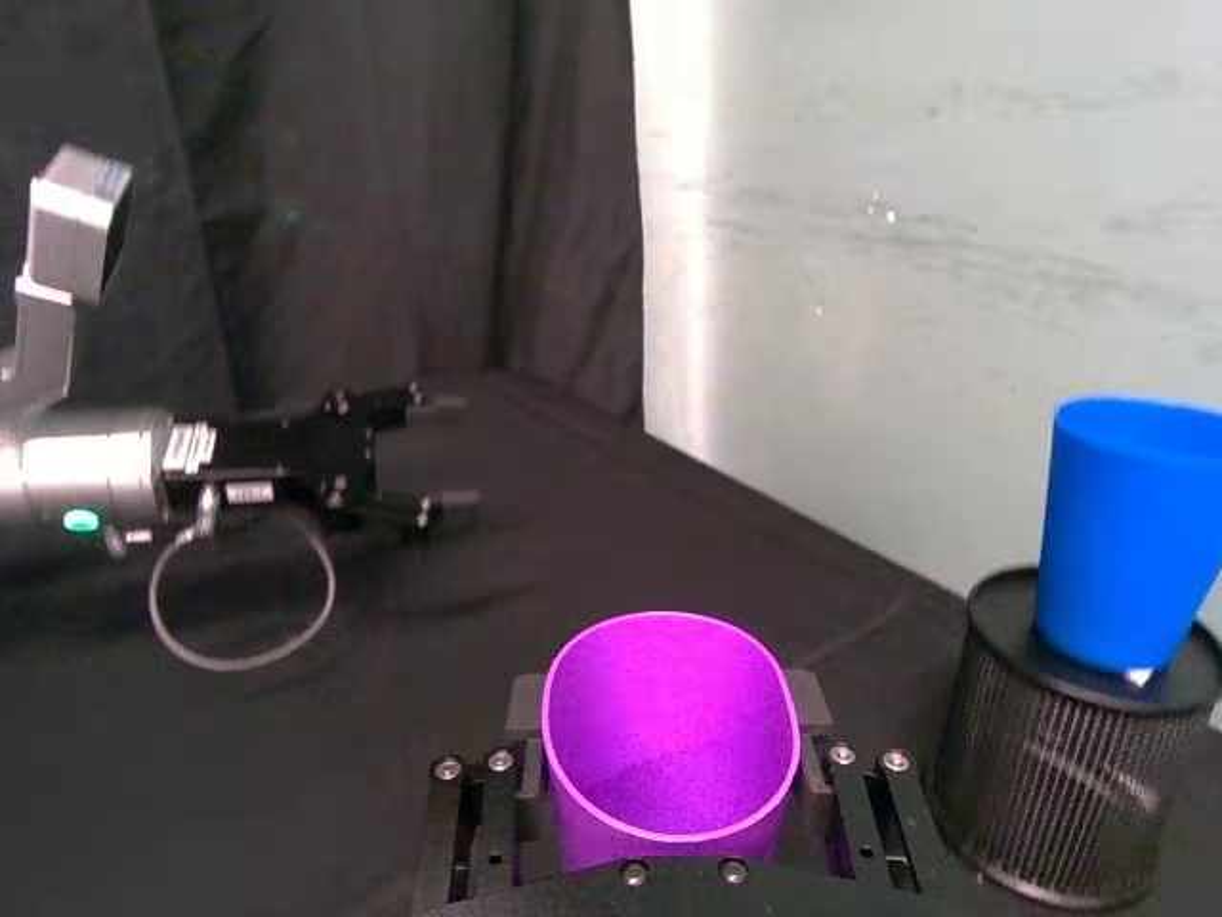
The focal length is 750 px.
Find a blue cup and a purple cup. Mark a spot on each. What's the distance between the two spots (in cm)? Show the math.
Blue cup: at (1131, 554), depth ≈ 23.5 cm
Purple cup: at (669, 705), depth ≈ 17.0 cm
Offset in the image plane ≈ 15.3 cm
Depth offset = 23.5 − 17.0 = 6.5 cm
Distance = √(offset in the image plane² + depth offset²) = √(15.3² + 6.5²) = 16.6 cm
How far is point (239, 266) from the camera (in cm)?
73.8
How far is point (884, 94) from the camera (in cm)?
73.2
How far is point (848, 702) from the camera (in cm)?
38.1
